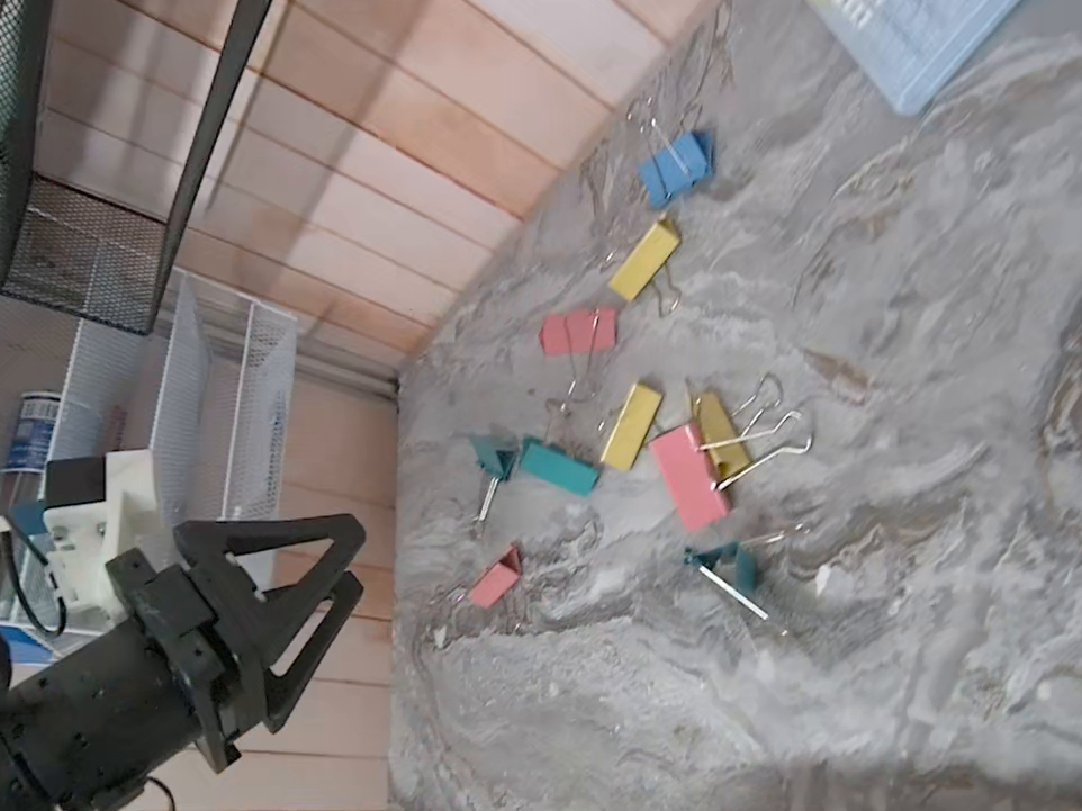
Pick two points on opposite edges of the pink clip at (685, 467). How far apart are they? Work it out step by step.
Real size ≈ 5.2 cm
Edge pixels: (670, 431), (710, 524)
Apparent size = √((710 - 670)² + (524 - 431)²) = 101 px
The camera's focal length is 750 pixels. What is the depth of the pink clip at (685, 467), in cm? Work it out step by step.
Distance from the camera = focal length × real size / apparent size = 750 × 5.2 / 101 = 38.6 cm
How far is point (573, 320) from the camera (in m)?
0.585
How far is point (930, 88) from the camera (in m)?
0.347
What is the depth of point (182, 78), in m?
0.583
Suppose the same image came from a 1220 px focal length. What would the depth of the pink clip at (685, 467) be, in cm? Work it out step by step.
Distance from the camera = focal length × real size / apparent size = 1220 × 5.2 / 101 = 62.8 cm
